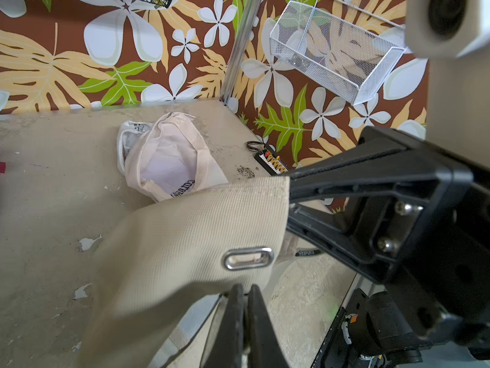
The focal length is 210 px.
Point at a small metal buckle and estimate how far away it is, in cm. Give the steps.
Position in the image: (244, 258)
Edges: (222, 261), (273, 256)
Apparent span = √((273 - 222)² + (261 - 256)²) = 51 px
Actual span ≈ 2.4 cm
Depth = focal length · actual span / apparent span = 210 · 2.4 / 51 = 9.9 cm
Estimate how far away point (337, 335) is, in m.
0.399
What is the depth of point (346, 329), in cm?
40.1
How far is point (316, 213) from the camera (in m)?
0.121
